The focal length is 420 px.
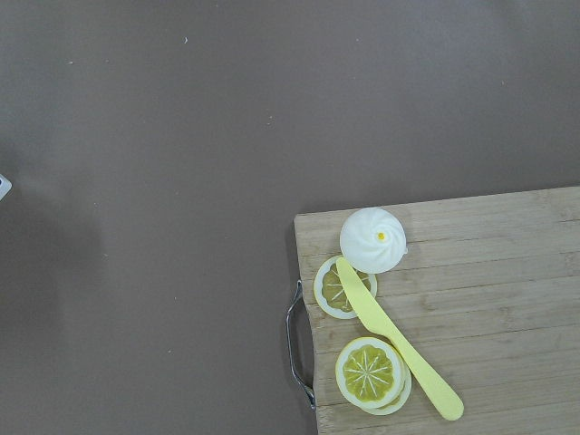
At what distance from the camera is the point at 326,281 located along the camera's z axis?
1.271 feet

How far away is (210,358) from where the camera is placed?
0.391 meters

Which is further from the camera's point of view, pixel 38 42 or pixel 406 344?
pixel 38 42

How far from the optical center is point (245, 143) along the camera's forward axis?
427 millimetres

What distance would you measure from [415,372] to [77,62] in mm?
450

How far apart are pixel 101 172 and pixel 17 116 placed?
0.106 meters

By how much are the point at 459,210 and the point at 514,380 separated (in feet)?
0.533

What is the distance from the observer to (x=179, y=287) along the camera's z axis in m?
0.401

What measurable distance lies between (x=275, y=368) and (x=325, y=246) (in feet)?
0.401

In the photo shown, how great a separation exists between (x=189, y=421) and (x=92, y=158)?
0.881 feet

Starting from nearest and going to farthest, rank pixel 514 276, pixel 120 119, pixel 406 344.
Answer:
pixel 406 344
pixel 514 276
pixel 120 119

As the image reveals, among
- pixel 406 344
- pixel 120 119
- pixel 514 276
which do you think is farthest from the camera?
pixel 120 119

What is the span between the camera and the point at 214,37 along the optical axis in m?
0.445

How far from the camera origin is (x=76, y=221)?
1.337ft

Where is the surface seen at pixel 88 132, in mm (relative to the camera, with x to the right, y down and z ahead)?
(-203, -88, 423)

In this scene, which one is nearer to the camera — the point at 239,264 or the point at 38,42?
the point at 239,264

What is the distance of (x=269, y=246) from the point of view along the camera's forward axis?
0.410 meters

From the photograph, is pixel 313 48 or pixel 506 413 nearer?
pixel 506 413

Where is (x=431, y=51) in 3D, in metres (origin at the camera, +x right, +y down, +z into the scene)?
(0.152, -0.181, 0.452)

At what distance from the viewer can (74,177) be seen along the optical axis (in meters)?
0.415

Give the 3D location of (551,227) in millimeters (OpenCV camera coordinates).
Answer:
(255, 8, 410)

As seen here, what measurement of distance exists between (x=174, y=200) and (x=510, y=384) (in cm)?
35.8

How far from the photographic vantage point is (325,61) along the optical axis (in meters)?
0.445
